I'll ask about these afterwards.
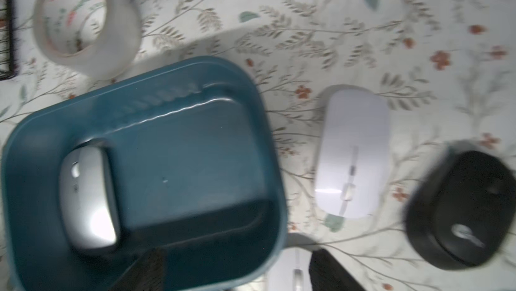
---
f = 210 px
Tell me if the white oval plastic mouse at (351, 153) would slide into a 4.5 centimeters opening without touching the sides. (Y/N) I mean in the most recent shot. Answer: N
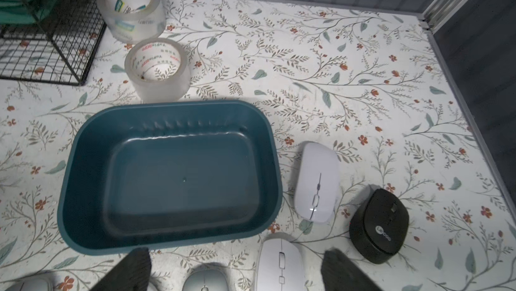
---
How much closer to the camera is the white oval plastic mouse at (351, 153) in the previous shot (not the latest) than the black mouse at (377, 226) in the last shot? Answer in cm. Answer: 9.2 centimeters
